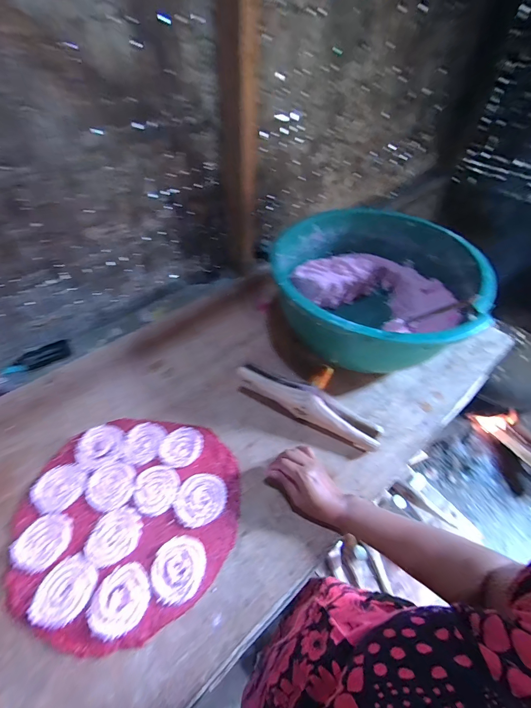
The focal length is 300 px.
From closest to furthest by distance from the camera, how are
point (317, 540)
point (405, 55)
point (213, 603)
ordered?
point (213, 603) → point (317, 540) → point (405, 55)

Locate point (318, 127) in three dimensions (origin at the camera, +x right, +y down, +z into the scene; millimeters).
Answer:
(167, -707, 952)

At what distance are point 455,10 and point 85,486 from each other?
173.0cm

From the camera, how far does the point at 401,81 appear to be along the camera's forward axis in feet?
3.643

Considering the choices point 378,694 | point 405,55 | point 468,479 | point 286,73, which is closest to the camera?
point 378,694

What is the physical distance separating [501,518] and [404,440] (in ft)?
4.027

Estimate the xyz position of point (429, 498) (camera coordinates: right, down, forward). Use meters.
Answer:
(0.564, 0.499, 1.052)

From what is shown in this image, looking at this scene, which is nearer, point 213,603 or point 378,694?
point 378,694

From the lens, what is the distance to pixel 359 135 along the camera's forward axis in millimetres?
1089

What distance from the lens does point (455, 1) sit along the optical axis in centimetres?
99.6

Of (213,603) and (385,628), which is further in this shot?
(213,603)

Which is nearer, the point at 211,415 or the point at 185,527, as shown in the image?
the point at 185,527

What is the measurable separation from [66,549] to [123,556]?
0.093 meters

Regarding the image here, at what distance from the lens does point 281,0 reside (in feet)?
2.210

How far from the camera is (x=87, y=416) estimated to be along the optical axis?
62.2 centimetres

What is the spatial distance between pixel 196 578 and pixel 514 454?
161.4 cm

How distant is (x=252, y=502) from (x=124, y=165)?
0.766 m

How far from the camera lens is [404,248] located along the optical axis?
0.802 metres

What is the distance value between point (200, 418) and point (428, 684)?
51.1cm

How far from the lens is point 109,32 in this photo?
54.9cm

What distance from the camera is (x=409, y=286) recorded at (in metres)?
0.744

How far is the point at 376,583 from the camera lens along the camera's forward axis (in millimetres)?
937

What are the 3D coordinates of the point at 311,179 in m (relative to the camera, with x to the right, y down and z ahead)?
(0.163, -0.623, 1.088)
